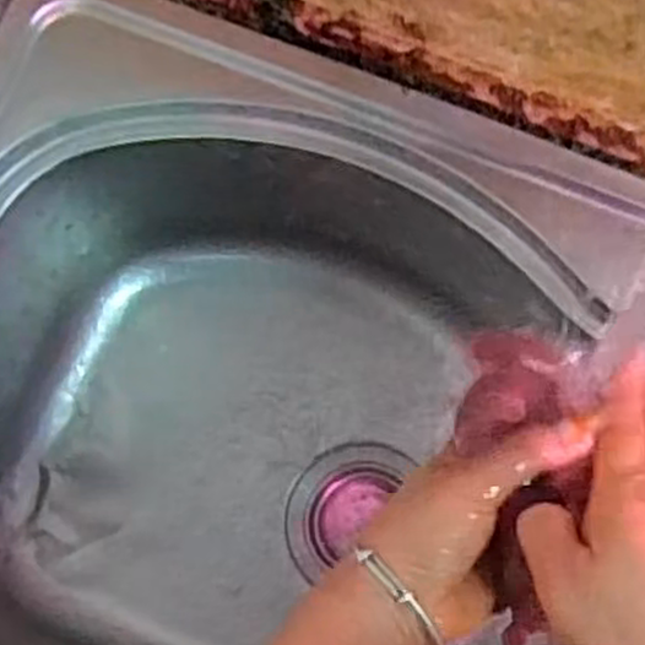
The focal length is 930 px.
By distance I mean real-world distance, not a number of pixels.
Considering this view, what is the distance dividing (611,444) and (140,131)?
0.318 metres

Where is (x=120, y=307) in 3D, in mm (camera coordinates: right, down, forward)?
(-141, -8, 667)

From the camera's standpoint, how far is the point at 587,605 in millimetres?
352

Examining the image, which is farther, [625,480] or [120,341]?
[120,341]

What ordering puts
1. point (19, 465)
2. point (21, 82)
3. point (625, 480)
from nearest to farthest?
point (625, 480)
point (21, 82)
point (19, 465)

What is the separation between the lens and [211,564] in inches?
25.28

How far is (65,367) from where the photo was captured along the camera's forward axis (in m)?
0.654

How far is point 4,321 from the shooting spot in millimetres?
589

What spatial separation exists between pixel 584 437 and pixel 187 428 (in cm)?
34.3

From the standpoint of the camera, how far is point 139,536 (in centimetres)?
64.7

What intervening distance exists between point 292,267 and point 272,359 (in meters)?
0.066

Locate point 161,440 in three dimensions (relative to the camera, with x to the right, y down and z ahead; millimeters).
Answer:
(-115, 86, 663)

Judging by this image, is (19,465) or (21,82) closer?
(21,82)

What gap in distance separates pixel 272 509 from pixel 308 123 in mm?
265

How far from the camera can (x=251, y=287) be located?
2.205ft

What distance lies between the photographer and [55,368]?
25.57 inches

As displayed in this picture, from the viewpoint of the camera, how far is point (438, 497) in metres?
0.399

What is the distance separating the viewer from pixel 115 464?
0.658 meters

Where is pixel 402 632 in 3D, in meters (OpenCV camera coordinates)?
(0.035, 0.134, 0.386)

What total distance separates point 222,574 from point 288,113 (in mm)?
313

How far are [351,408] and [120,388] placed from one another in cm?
16.5

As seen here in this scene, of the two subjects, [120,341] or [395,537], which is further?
[120,341]

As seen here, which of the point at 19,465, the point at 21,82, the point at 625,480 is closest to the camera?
the point at 625,480
